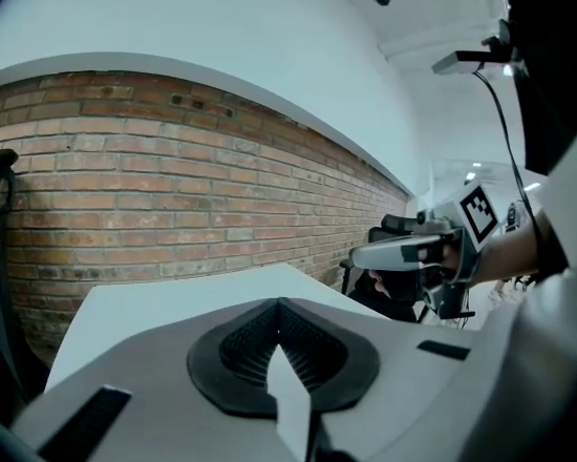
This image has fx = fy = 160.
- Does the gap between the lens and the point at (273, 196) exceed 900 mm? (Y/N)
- N.
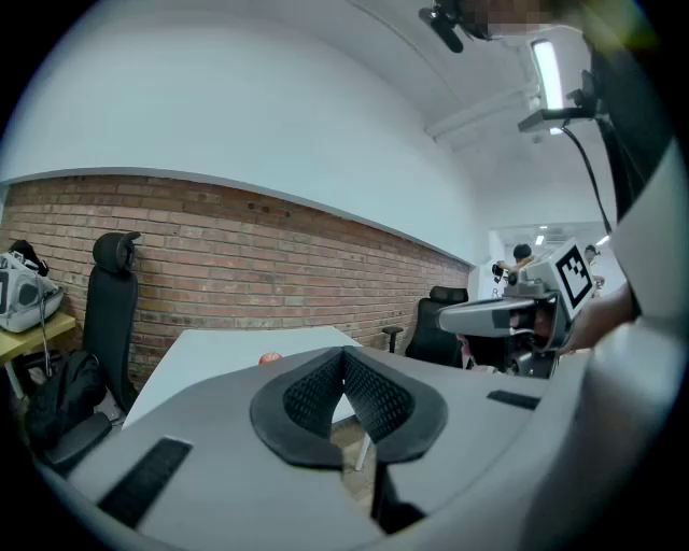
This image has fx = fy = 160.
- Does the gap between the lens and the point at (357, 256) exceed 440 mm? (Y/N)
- Y.
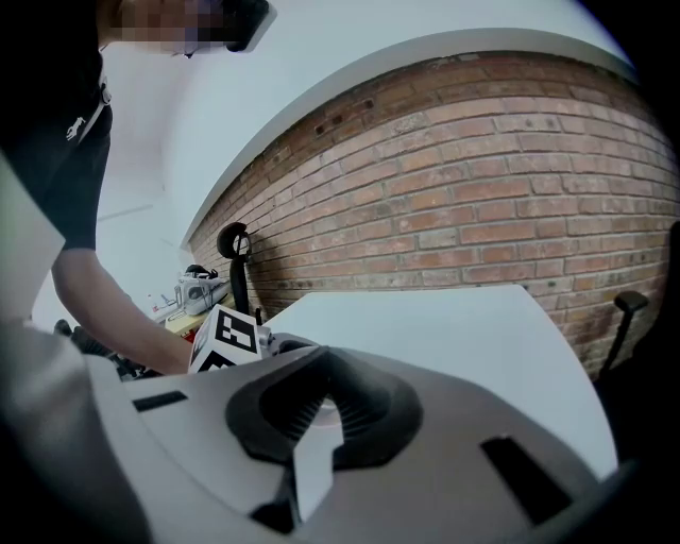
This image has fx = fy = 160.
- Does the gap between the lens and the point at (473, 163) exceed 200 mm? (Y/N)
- Y.
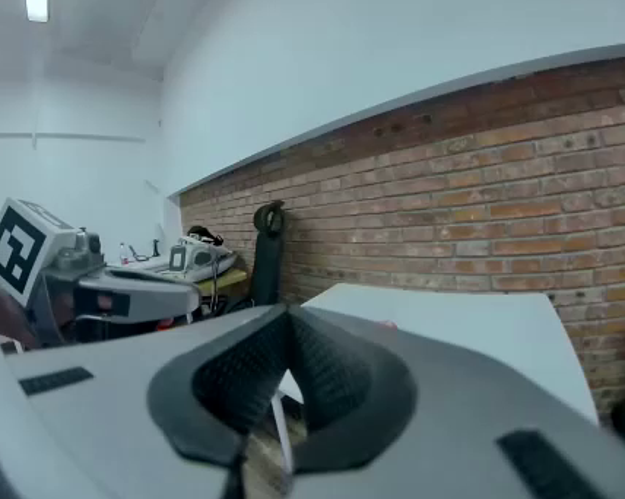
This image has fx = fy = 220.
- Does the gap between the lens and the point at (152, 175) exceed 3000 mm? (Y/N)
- N.
